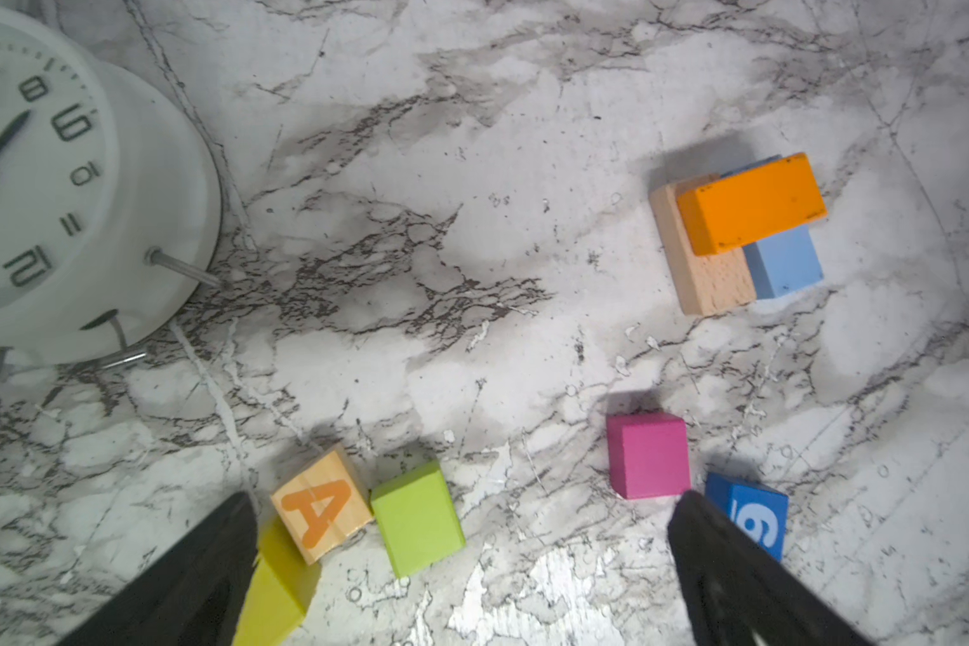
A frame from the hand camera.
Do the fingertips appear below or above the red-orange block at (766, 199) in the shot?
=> Below
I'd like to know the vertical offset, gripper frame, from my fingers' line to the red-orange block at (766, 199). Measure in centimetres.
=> Up by 3.2 cm
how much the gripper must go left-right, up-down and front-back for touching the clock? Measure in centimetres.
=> Left by 14.2 cm, up by 5.5 cm, forward by 7.9 cm
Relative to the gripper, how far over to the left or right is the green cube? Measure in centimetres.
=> Left by 1.8 cm
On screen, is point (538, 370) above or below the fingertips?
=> Above
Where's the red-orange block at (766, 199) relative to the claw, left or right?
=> Right
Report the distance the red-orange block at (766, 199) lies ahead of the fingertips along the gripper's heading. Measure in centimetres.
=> 11.7 cm
